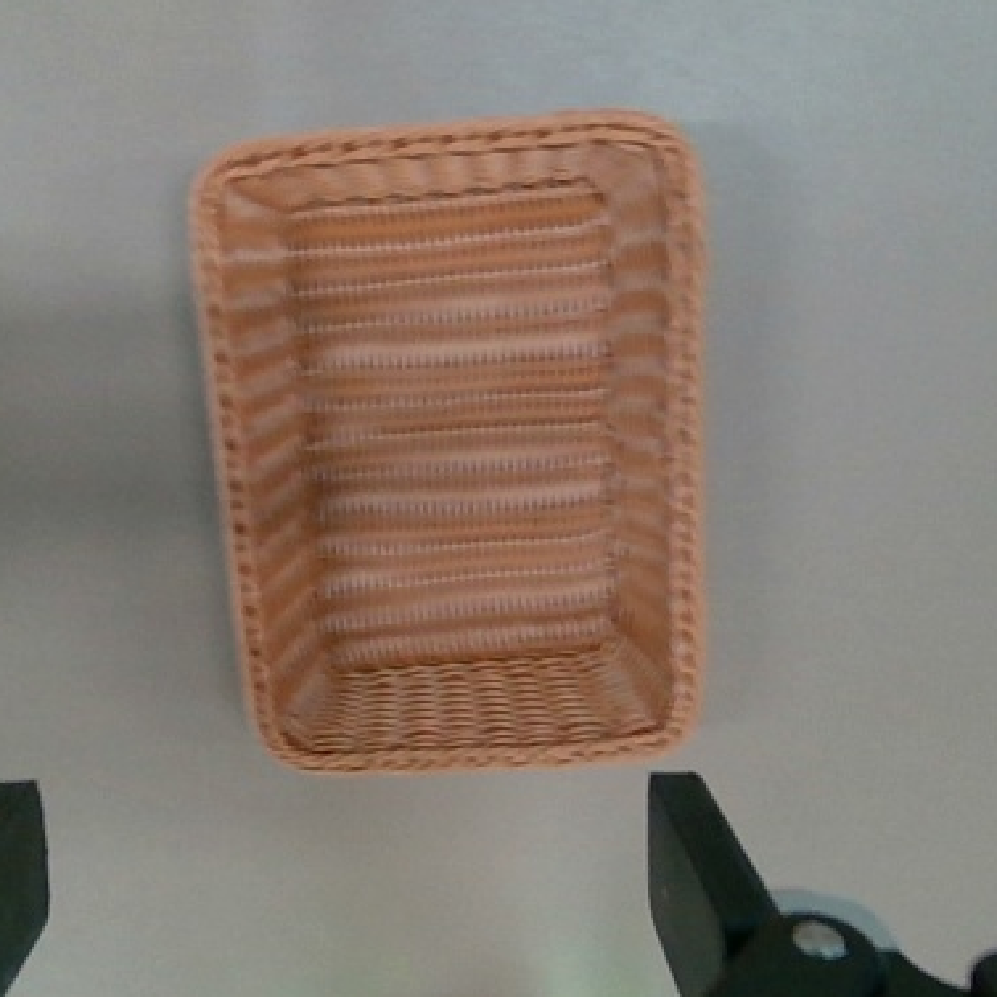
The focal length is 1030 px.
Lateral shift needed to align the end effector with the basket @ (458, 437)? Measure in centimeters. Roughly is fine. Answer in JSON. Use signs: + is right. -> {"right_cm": 4}
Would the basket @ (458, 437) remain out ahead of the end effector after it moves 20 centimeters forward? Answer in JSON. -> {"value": true}
